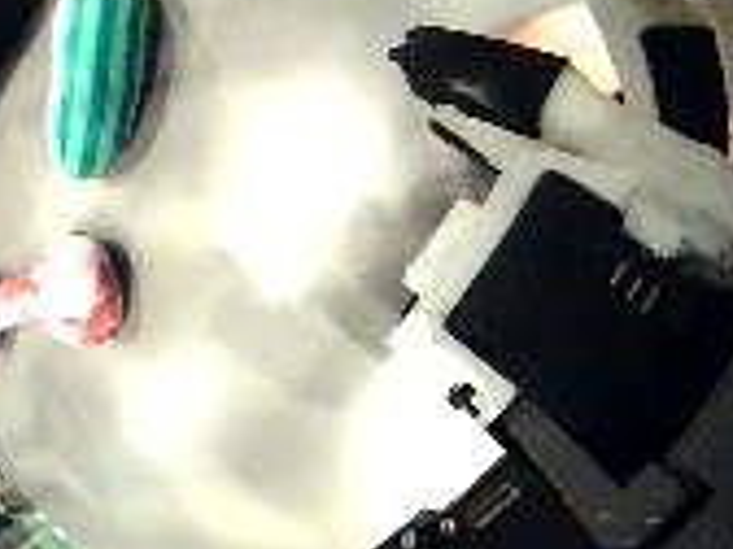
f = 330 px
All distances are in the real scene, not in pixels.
Pixel (263, 542) and pixel (373, 111) are 26.0 cm apart.
In camera coordinates, pixel (429, 437) has a depth of 15.5 cm.
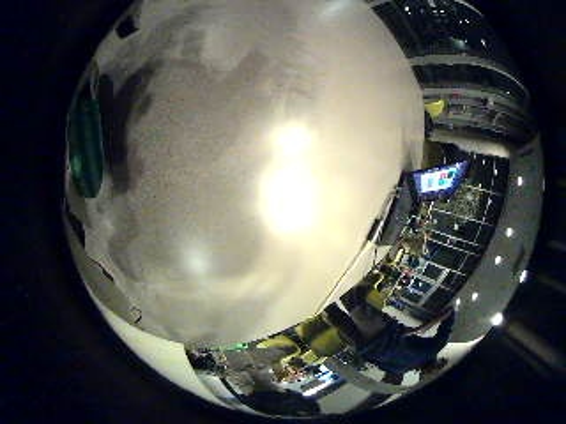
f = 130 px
Pixel (351, 124) and pixel (225, 165) are 17.7 cm apart.
In camera coordinates, pixel (331, 101) has a depth of 15.7 cm.
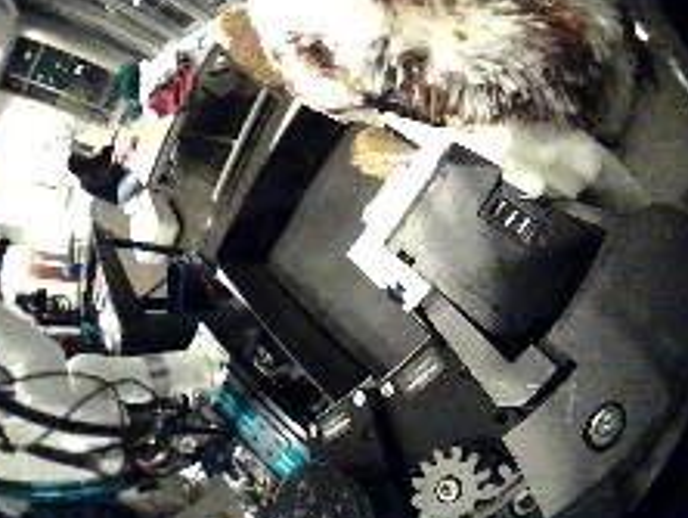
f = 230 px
Pixel (299, 327) and pixel (320, 221) are 20.8 cm apart.
In camera coordinates, pixel (243, 286) has a depth of 37.9 cm.
